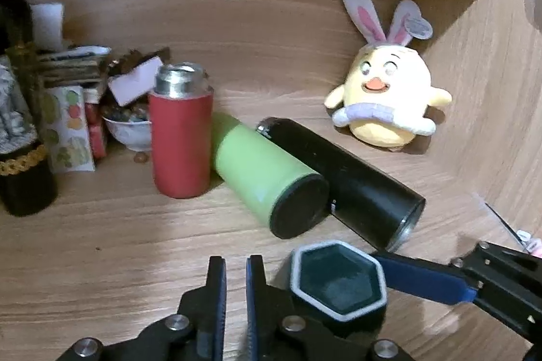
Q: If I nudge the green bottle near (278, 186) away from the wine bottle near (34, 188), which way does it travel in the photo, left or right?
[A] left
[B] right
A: B
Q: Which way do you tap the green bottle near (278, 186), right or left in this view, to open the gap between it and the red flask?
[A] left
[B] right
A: B
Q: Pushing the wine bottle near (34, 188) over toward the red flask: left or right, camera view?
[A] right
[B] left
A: A
